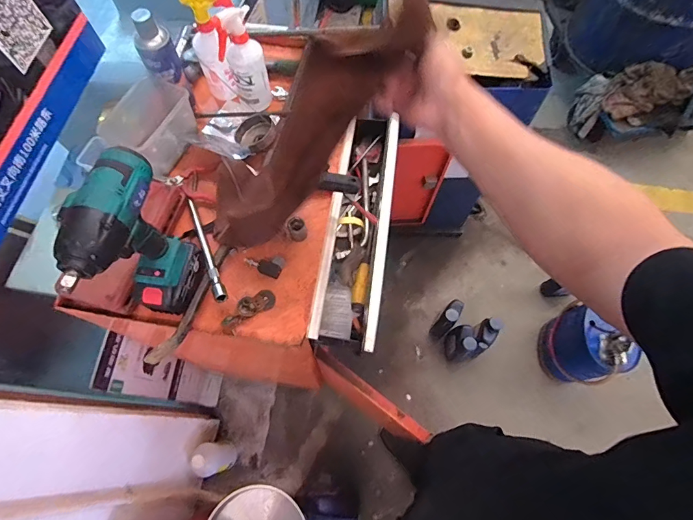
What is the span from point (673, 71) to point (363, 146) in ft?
4.588

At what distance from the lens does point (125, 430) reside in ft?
2.855

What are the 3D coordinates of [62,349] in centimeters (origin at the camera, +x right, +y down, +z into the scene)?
(-94.9, 29.8, 127.1)

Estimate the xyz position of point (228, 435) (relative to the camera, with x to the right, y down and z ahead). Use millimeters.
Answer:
(-437, 645, 1422)

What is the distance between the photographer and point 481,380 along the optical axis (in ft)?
4.980

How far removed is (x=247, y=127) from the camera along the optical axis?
2.616 ft

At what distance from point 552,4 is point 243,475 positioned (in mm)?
2477

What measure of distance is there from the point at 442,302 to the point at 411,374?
0.337m

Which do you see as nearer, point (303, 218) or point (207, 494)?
point (303, 218)

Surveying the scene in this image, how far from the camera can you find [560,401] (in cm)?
146.7

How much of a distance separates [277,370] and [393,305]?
1.698 feet

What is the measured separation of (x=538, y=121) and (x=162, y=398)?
1.933m

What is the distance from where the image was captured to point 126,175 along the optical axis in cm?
45.3

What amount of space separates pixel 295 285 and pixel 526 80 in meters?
0.795

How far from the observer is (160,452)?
1047 millimetres

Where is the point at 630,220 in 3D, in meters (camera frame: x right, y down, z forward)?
(0.269, -0.038, 0.382)

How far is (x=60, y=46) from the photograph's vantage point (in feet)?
2.028

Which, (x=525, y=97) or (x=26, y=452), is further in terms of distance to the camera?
(x=525, y=97)

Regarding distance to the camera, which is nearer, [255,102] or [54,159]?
[255,102]

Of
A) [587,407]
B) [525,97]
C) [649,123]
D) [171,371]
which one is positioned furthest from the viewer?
[649,123]

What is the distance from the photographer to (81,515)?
2.450 feet

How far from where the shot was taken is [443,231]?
64.71 inches

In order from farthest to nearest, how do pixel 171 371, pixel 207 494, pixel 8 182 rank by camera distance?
1. pixel 207 494
2. pixel 171 371
3. pixel 8 182
